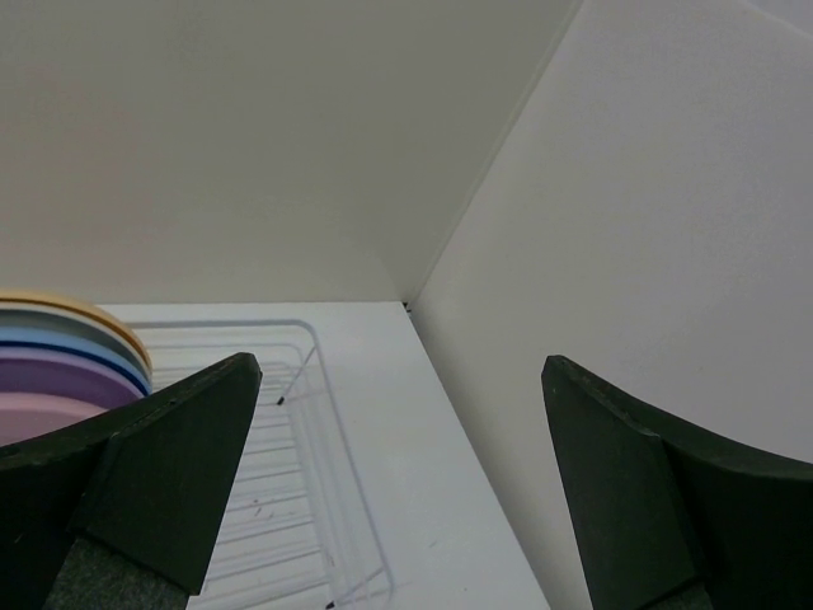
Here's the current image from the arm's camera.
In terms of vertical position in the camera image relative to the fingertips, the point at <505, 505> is further down.
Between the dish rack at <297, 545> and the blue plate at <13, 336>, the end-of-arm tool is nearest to the blue plate.
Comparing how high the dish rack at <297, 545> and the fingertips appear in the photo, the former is lower.
